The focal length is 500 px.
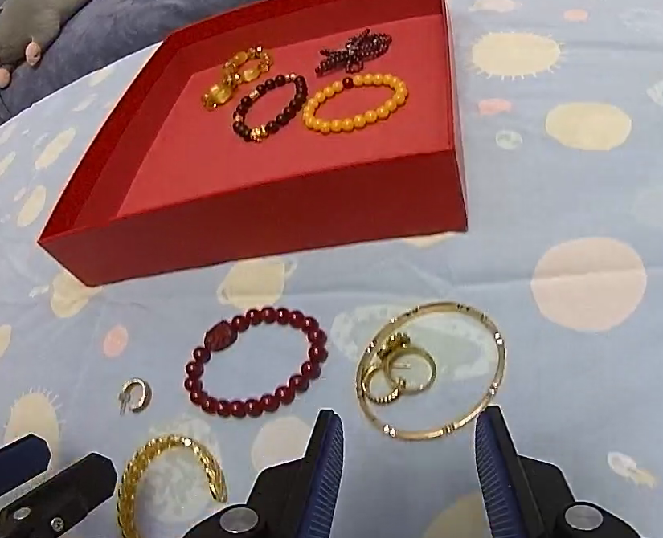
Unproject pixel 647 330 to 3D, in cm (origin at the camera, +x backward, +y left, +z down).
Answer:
(-16.6, -12.3, 2.3)

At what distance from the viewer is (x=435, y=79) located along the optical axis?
0.996ft

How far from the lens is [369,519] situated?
164 millimetres

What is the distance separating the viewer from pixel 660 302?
169 mm

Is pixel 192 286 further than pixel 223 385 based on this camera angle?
Yes

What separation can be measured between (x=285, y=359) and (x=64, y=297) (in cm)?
18.5

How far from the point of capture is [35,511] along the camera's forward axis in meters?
0.13

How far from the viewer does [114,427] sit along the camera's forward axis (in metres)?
0.23

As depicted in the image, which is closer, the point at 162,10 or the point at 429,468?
the point at 429,468

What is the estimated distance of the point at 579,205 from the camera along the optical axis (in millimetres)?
210

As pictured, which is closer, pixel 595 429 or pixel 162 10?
pixel 595 429

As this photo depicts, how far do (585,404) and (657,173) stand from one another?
0.13m

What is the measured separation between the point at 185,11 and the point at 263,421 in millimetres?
943

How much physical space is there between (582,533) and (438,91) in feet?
0.92

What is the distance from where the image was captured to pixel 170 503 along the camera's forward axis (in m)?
0.19

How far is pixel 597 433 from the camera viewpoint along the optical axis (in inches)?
5.97

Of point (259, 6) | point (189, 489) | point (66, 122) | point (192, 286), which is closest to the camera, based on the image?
point (189, 489)

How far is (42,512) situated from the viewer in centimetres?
13.1

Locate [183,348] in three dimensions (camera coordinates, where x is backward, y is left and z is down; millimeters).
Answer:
(-241, 75, 39)

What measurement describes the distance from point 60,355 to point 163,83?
0.24 metres

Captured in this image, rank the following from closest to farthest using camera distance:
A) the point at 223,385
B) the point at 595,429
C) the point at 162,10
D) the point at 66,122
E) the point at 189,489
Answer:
the point at 595,429, the point at 189,489, the point at 223,385, the point at 66,122, the point at 162,10

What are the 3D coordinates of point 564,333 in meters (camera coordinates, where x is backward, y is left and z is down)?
(-0.178, -0.091, 0.025)

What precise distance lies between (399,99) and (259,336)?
16.6cm
